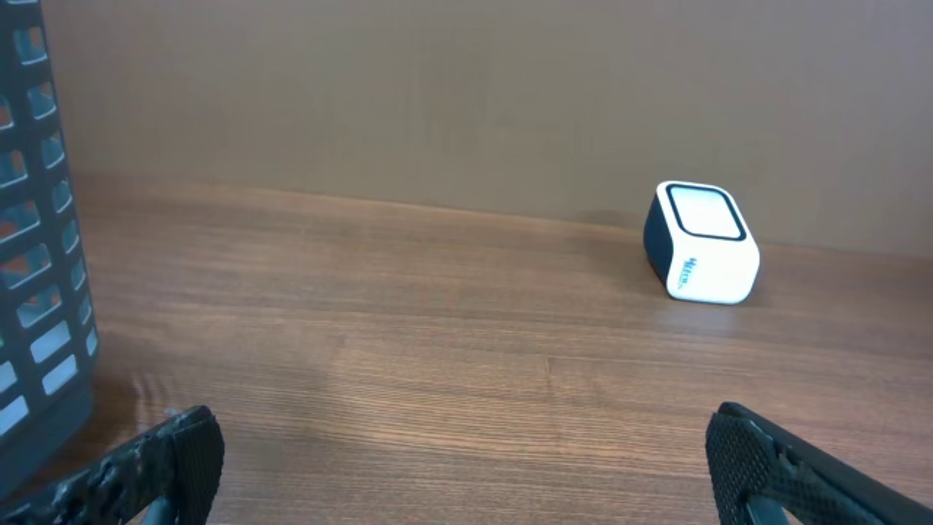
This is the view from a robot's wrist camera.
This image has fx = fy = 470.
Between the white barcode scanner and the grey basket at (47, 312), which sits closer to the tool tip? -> the grey basket
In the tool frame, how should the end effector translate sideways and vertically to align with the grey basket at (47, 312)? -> left 20.6 cm, down 5.1 cm
